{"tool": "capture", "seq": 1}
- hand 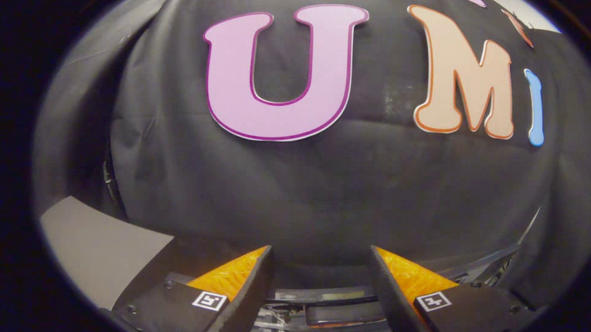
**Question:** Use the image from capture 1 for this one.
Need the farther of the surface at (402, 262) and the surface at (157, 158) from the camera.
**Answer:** the surface at (157, 158)

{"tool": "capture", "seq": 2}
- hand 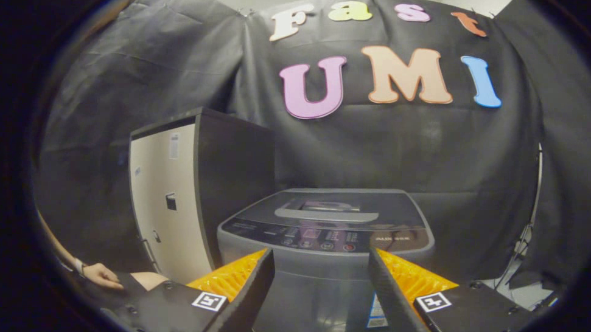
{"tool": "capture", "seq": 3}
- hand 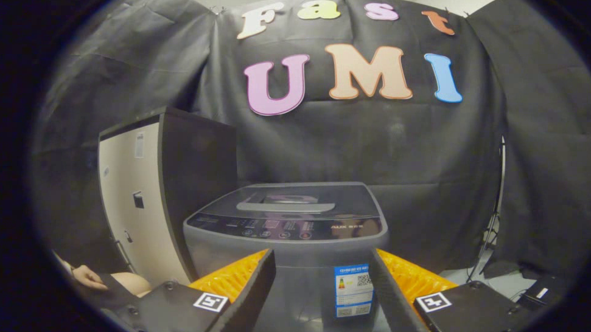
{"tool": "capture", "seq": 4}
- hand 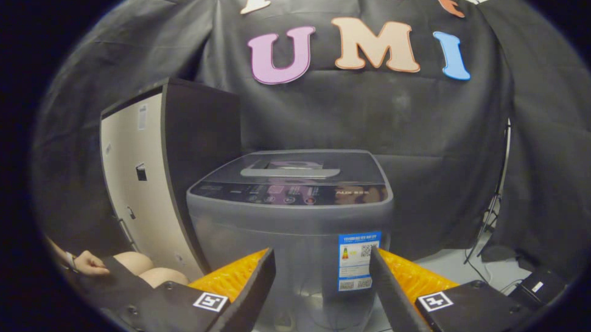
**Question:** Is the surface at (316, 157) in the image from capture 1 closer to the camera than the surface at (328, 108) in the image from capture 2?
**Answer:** yes

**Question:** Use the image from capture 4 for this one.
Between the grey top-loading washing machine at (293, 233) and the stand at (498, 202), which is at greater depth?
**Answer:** the stand

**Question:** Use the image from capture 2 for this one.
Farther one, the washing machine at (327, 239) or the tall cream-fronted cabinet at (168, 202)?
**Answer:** the tall cream-fronted cabinet

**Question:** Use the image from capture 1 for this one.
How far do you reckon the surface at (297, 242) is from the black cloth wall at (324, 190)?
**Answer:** roughly 14.7 cm

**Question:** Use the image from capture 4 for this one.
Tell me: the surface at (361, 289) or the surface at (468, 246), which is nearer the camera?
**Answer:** the surface at (361, 289)

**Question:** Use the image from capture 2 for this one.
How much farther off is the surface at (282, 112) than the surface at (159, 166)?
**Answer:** roughly 45.2 cm

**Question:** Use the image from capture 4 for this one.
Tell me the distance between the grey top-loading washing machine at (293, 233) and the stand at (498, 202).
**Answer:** roughly 125.8 cm

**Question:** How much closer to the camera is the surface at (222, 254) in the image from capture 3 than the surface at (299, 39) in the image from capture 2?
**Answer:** 48.6 cm

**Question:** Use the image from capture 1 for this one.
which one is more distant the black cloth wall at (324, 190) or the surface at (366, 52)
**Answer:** the black cloth wall at (324, 190)

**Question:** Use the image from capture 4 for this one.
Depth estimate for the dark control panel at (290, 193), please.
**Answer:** roughly 32.0 cm

